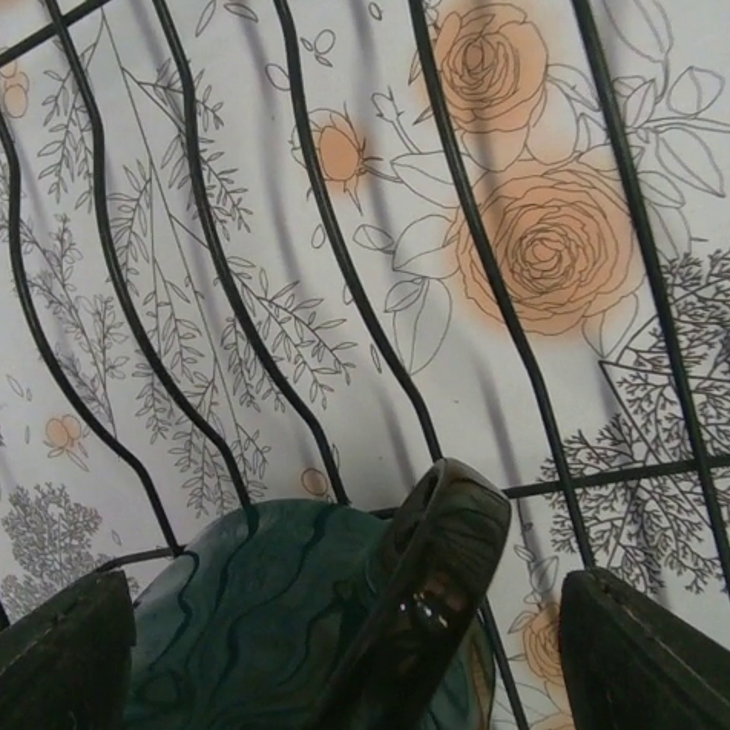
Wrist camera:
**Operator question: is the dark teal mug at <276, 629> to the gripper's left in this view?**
yes

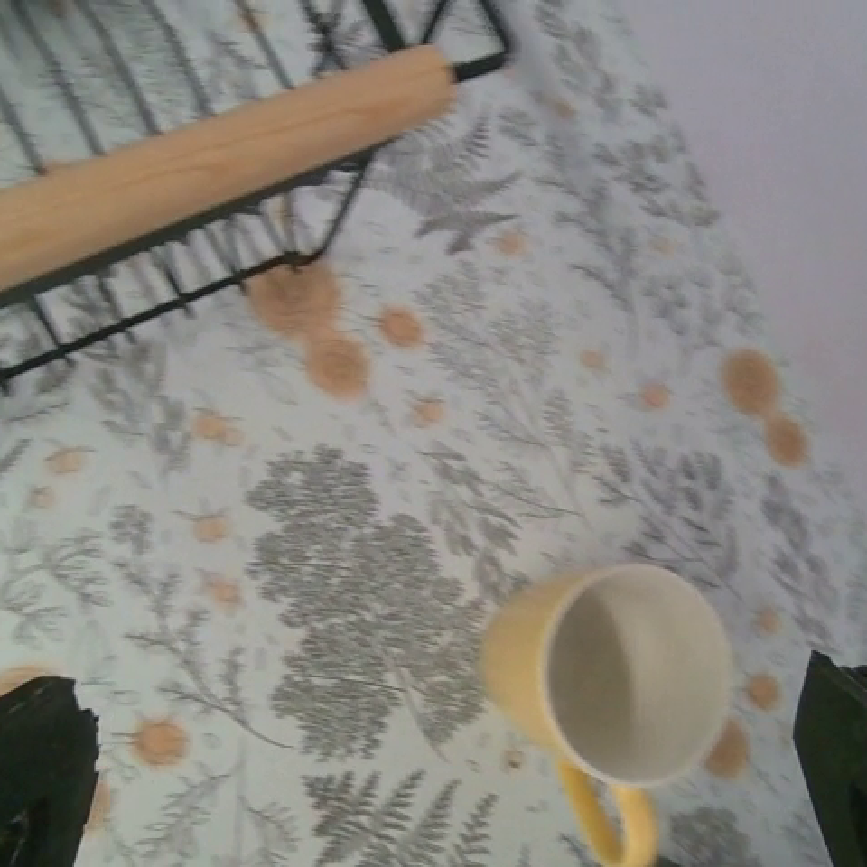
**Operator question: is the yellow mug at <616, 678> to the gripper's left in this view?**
no

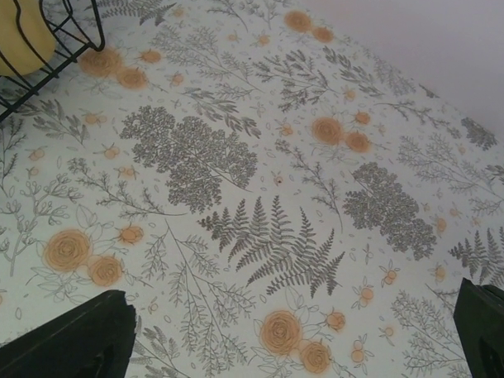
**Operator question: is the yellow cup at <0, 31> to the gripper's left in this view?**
yes

